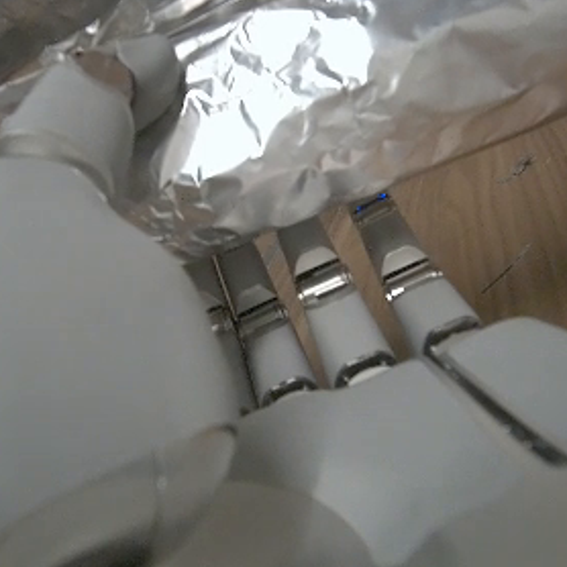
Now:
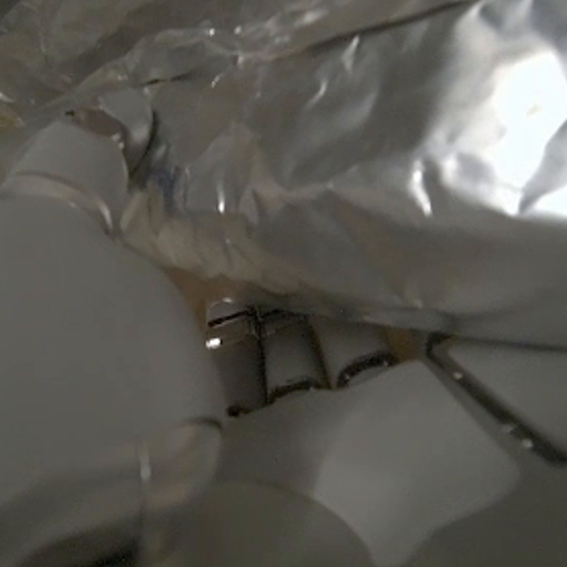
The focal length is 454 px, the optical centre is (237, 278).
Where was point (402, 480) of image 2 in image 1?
moved
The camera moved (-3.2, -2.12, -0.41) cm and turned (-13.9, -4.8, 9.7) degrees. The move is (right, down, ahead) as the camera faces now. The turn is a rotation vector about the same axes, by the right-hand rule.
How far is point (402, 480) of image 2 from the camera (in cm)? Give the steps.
Match in image 1: it moved, so can't triangulate
Depth ≈ 5.6 cm
